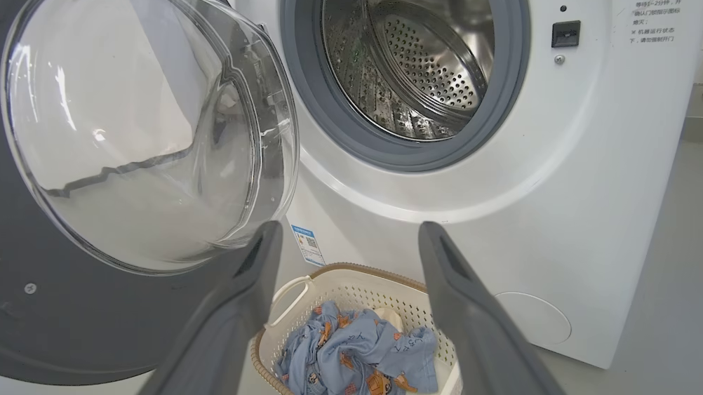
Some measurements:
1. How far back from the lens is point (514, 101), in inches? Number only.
13.4
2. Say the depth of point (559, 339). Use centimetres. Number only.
46.7
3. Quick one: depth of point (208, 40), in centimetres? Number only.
28.9
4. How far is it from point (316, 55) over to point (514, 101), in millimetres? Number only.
277
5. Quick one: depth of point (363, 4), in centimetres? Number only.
62.4
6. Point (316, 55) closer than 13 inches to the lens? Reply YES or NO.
NO.
